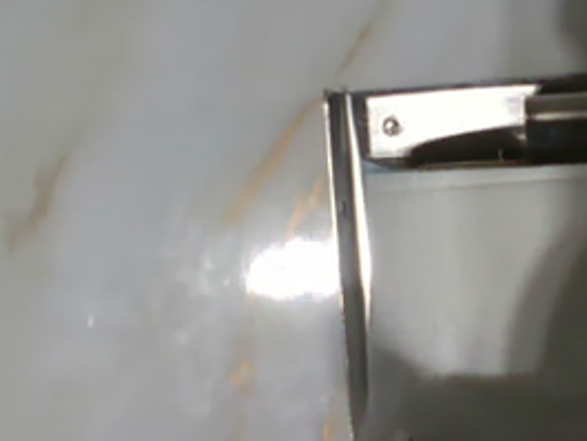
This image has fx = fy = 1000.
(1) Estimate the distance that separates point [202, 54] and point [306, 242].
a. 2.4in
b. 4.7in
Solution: a
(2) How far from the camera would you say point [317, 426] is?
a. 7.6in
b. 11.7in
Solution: b
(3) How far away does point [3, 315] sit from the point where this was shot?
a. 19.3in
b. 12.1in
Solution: b
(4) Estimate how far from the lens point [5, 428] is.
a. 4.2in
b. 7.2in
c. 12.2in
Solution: c
